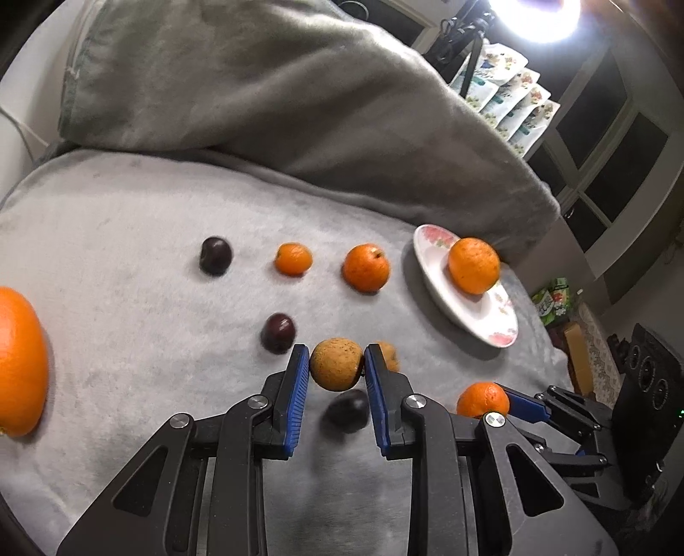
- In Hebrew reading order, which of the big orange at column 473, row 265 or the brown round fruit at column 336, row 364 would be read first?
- the big orange
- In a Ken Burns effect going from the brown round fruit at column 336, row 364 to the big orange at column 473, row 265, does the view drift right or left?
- right
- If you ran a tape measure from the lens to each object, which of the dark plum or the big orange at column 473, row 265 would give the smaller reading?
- the dark plum
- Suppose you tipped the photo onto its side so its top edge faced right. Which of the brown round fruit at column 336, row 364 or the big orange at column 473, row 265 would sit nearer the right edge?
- the big orange
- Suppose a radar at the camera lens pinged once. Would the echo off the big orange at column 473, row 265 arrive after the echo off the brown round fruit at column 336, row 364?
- yes
